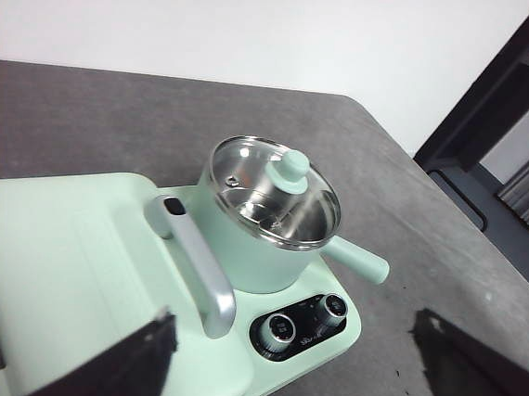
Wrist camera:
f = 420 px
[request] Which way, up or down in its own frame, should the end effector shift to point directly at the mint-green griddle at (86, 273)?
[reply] Down
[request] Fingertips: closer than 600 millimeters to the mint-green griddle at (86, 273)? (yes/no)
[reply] Yes
